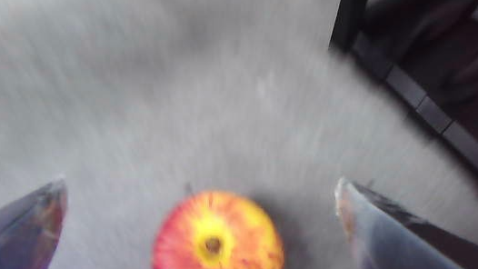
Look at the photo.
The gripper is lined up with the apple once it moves one centimetre to the right and seven centimetres down.
